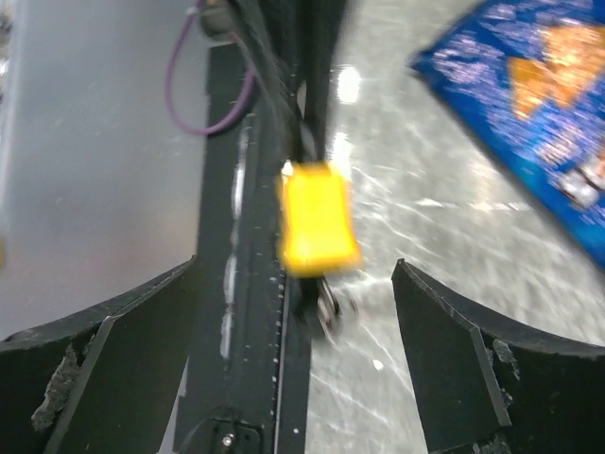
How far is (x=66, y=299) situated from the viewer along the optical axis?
51.3 centimetres

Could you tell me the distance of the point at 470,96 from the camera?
1.200ft

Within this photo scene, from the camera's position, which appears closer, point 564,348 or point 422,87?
point 564,348

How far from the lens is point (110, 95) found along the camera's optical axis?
0.526m

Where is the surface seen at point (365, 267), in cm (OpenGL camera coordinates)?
(6.1, -4.6, -40.3)

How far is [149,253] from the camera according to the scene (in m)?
0.480

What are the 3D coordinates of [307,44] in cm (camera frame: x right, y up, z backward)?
(-0.1, 6.3, -13.0)

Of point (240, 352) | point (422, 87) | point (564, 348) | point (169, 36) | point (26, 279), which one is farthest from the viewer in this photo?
point (26, 279)

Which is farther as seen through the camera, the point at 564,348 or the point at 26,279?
the point at 26,279

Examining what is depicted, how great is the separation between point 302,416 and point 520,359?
15.65 inches

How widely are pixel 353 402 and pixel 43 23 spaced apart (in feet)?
2.350

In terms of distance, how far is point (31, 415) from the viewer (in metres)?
0.062

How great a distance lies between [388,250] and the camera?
39.7 cm

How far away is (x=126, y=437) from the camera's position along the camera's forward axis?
91 millimetres

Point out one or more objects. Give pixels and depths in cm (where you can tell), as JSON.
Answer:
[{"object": "small dark key", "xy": [325, 305]}, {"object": "padlock", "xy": [319, 216], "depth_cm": 13.1}]

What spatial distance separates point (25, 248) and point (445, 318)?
0.644 m

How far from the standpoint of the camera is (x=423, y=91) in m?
0.403

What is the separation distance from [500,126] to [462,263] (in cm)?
13.8
